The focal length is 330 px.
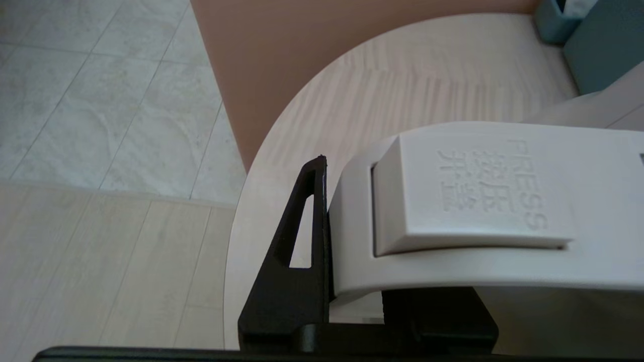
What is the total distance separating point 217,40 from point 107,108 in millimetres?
1006

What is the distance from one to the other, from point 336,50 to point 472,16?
187 mm

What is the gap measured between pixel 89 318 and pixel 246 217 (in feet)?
3.121

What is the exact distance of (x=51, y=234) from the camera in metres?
1.010

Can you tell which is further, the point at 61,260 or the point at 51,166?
the point at 51,166

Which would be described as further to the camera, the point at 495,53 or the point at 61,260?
the point at 61,260

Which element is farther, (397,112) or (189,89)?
(189,89)

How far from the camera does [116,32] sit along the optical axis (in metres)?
1.454

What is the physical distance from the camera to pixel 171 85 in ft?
4.352

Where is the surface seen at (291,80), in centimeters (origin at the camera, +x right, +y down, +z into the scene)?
(-5.8, -18.0, 55.9)

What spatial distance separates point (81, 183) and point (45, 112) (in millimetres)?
386

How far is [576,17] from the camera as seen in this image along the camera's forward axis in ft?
1.152

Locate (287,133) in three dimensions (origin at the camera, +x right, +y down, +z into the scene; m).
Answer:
(-0.034, -0.047, 0.298)

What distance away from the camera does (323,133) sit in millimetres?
301

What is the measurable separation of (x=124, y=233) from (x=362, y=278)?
3.795ft

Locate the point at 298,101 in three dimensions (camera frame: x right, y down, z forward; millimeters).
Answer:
(-26, -81, 317)

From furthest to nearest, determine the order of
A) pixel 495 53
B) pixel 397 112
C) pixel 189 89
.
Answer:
pixel 189 89 > pixel 495 53 > pixel 397 112

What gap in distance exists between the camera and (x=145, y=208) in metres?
1.066

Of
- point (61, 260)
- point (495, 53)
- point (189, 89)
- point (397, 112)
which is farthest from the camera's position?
point (189, 89)

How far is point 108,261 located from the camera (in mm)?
981

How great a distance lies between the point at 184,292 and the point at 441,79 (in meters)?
0.915

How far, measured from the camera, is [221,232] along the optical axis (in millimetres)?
1046

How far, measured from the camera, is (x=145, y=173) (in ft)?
3.694
